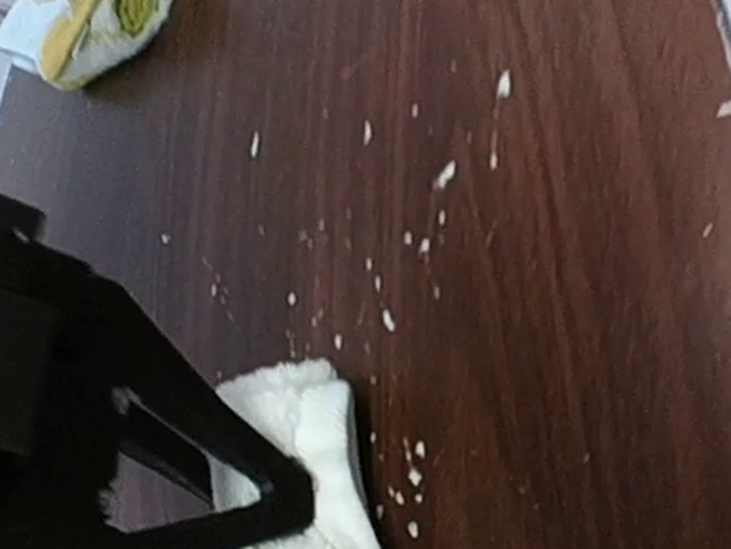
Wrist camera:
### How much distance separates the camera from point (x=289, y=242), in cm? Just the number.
23.3

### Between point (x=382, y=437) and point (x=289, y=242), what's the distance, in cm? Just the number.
8.4

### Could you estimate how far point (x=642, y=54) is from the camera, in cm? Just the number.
15.7

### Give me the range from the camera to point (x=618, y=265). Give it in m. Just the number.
0.149

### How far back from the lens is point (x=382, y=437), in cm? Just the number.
18.5

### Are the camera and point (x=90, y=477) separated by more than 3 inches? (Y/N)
Y.

